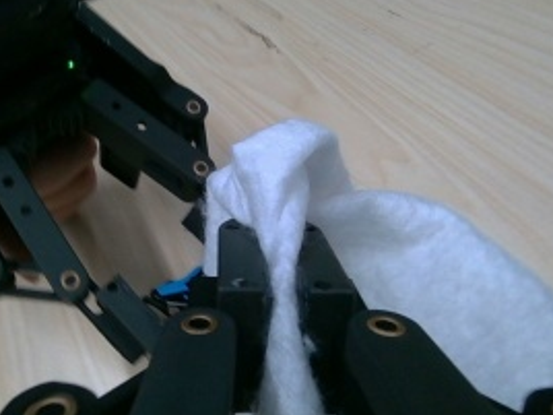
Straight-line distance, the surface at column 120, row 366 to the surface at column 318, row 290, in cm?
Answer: 13.1cm
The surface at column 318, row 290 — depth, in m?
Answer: 0.077m
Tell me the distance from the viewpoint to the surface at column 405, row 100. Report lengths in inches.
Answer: 10.2in
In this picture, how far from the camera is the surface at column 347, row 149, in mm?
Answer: 239mm
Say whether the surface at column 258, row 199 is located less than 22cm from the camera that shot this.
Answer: yes
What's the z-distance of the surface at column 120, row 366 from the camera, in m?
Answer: 0.175m
